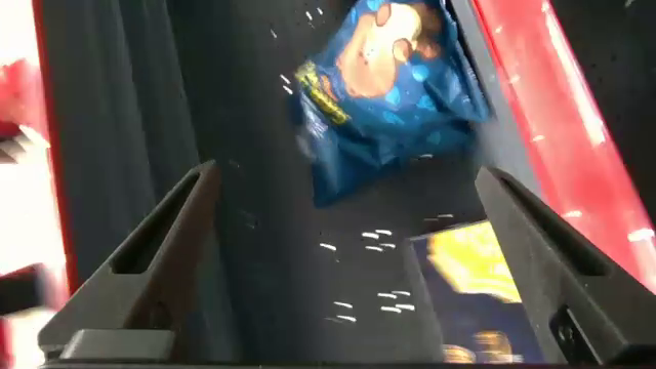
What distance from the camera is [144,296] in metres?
0.070

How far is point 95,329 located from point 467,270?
29.5 centimetres

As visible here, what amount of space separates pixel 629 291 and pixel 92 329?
108 mm

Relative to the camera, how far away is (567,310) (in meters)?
0.075

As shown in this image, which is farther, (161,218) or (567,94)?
(567,94)

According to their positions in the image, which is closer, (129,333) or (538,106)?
(129,333)

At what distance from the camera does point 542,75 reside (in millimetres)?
198

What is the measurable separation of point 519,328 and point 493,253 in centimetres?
6.5

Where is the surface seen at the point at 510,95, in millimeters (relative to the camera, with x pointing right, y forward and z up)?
(117, 212, 56)

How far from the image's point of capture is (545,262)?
0.083 metres

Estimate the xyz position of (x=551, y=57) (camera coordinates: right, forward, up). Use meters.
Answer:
(0.132, 0.195, 0.074)

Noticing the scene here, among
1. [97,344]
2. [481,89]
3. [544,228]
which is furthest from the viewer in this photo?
[481,89]

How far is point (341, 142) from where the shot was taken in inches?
15.88

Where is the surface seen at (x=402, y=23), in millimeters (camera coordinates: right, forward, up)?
(65, 288, 139)

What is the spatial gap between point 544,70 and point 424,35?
113 millimetres

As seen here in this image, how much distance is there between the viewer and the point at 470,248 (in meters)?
0.297

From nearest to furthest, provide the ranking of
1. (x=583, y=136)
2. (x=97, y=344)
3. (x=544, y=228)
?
(x=97, y=344)
(x=544, y=228)
(x=583, y=136)

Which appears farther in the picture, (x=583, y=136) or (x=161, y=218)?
(x=583, y=136)

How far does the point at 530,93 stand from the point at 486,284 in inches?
6.66

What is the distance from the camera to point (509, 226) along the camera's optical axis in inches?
3.93

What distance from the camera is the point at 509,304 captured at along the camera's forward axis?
0.935 ft

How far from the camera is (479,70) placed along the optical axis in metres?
0.260
